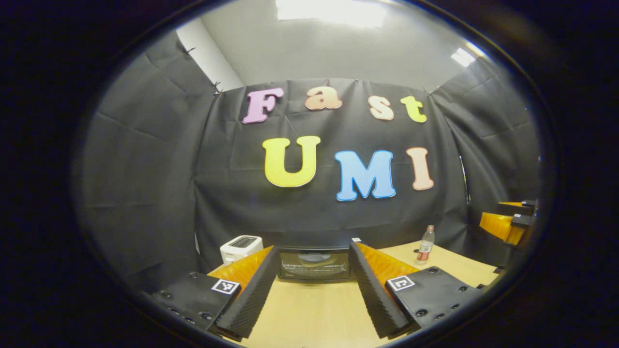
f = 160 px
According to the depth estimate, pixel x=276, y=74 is 86.0 inches from the camera.
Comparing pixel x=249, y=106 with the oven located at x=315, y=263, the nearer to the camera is the oven located at x=315, y=263.
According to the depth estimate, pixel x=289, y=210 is 33.4 inches from the camera.
